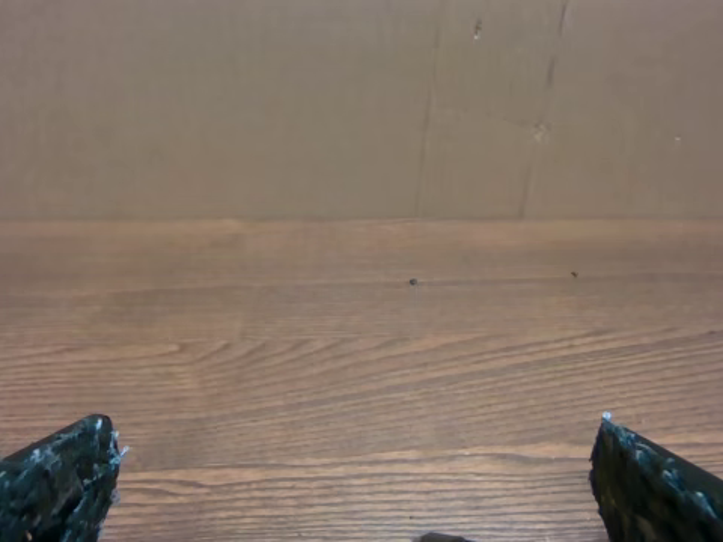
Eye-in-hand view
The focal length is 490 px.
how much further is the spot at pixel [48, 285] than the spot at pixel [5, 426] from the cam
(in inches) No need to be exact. About 6 in.
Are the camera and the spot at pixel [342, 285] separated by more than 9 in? Yes.
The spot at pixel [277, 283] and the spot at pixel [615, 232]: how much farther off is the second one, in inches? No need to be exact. The spot at pixel [615, 232] sits 6 in further back.
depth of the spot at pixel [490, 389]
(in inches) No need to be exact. The camera is 14 in from the spot at pixel [490, 389].
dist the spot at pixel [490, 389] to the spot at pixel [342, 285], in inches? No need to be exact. It comes to 7 in.
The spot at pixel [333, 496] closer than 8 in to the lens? No.
